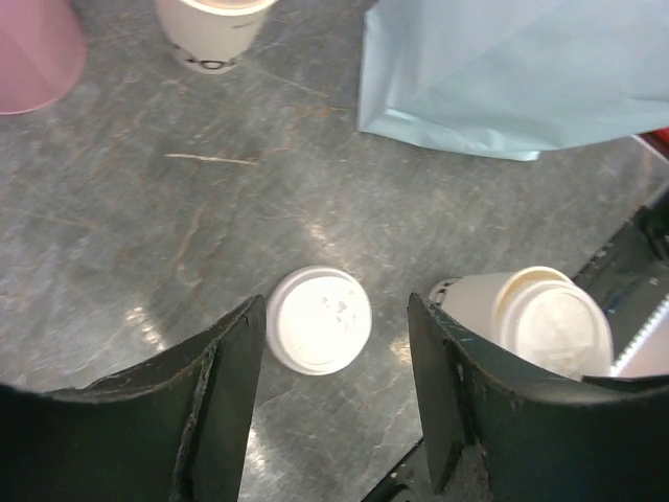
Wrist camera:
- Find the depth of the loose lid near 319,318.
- 33.2 centimeters
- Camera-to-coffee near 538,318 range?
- 27.5 centimeters
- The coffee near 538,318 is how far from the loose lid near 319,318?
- 16.2 centimeters
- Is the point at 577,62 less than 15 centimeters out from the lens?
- No
